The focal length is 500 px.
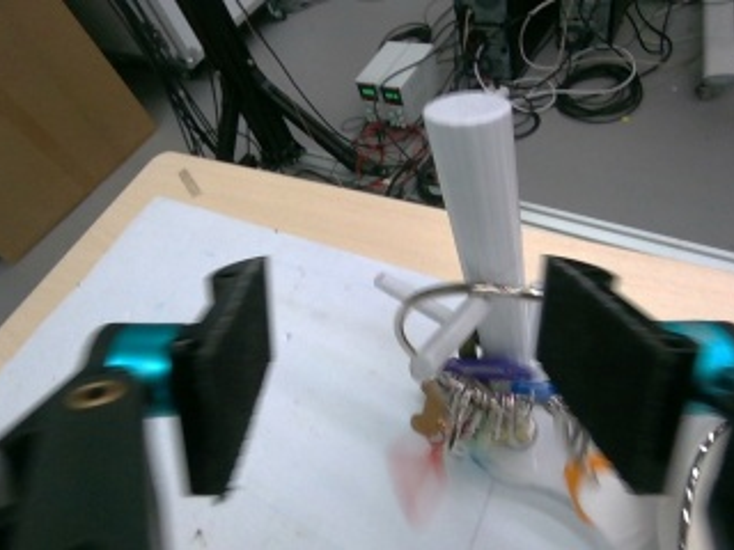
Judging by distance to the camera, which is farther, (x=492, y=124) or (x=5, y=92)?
(x=5, y=92)

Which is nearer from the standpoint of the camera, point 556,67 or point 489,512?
point 489,512

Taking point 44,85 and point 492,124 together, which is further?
point 44,85

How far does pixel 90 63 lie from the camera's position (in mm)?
1660

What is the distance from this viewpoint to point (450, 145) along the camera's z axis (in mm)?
115

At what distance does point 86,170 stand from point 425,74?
1260mm

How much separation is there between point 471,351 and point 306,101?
5.651ft

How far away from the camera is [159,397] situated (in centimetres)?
7.2

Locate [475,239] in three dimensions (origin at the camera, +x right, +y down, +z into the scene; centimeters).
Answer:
(2.9, -1.0, 13.6)

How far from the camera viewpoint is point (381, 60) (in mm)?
1480

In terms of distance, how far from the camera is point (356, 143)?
1.55m

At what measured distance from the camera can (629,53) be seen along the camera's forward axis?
139.6 centimetres

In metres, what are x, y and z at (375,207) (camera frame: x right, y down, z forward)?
(0.007, -0.067, 0.492)

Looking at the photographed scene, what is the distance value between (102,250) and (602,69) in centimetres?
139.3

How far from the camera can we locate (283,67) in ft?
6.50

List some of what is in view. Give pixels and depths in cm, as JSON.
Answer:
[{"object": "white peg stand", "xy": [480, 216], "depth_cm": 12.7}]

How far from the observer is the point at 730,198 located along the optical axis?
1.10 metres

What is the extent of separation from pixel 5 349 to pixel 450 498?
49.4cm
